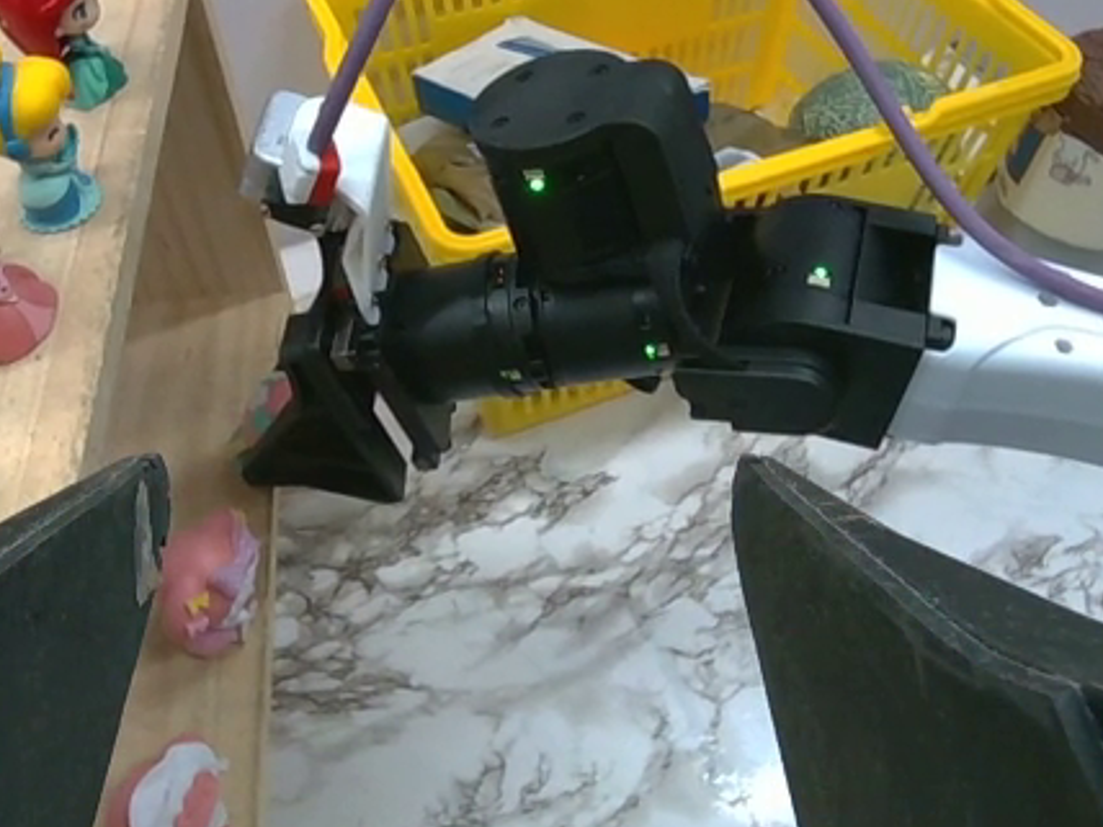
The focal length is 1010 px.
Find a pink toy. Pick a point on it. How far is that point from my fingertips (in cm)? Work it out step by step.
Where the fingertips would meet: pixel (445, 480), depth ~ 14.9 cm
Pink toy: pixel (210, 565), depth ~ 40.2 cm
Forward = object depth - fingertip depth = 40.2 - 14.9 = 25.3 cm
Right of the fingertips ~ -10.5 cm
Down from the fingertips ~ 6.6 cm
Total distance = sqrt(forward**2 + right**2 + down**2) = sqrt(25.3**2 + (-10.5)**2 + 6.6**2) = 28.2 cm
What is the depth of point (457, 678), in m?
0.648
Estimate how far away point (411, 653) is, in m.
0.659
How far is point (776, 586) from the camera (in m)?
0.127
